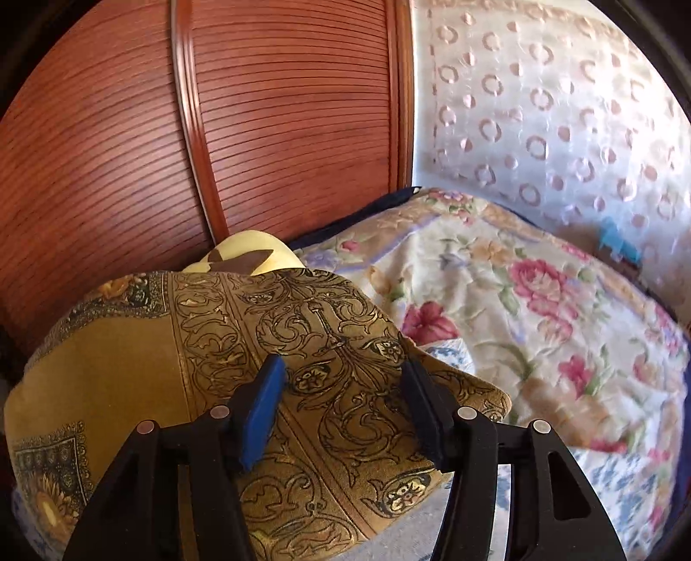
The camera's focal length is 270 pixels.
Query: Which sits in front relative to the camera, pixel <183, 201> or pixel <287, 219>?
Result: pixel <183, 201>
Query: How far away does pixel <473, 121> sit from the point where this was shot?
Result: 39.5 inches
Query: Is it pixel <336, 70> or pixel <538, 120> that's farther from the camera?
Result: pixel <538, 120>
